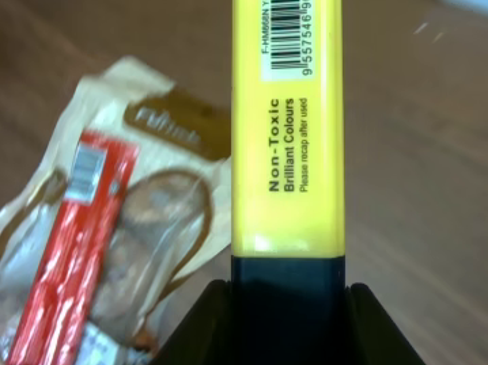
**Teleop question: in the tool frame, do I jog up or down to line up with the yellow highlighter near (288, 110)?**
up

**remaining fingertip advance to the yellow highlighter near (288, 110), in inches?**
approximately 0.4 inches

